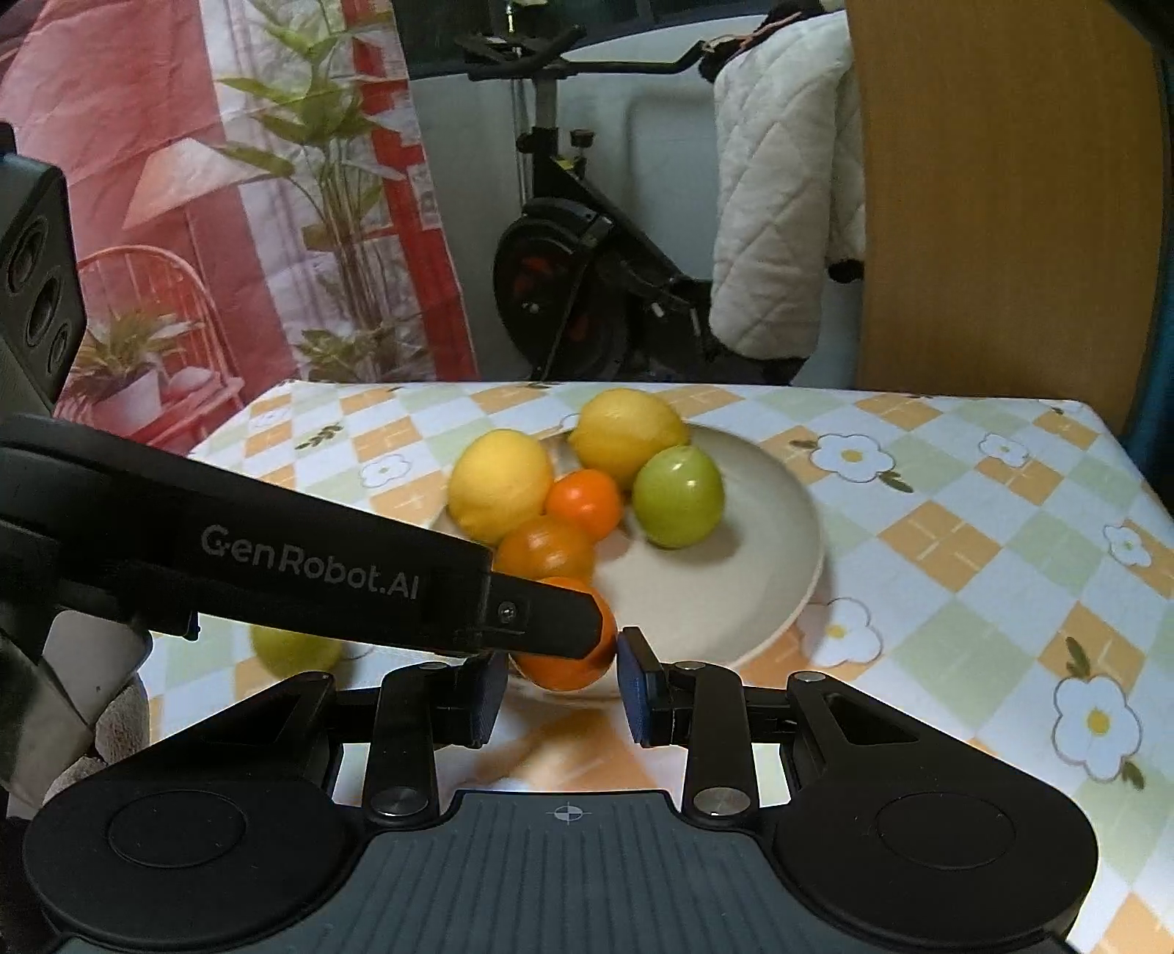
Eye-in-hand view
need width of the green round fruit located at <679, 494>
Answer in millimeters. 45 mm wide.
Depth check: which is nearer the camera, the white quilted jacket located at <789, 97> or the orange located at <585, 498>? Closer: the orange
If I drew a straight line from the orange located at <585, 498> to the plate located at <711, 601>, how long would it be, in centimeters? Just about 7.7 cm.
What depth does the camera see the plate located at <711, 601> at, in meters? Somewhere near 0.240 m.
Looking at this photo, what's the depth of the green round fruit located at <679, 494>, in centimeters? Somewhere near 24.8 cm.
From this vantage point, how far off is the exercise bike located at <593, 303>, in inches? Close to 46.5 in.
